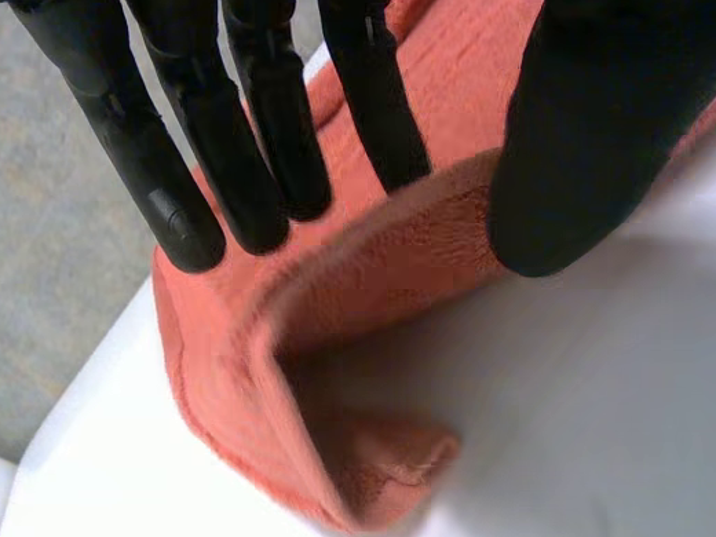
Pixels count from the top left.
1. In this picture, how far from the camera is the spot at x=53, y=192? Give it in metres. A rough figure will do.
0.55 m.
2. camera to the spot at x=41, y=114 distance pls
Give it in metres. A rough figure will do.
0.53 m.
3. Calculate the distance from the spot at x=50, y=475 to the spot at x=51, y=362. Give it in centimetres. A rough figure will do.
17 cm.
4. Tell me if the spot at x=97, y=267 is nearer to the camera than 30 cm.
No.
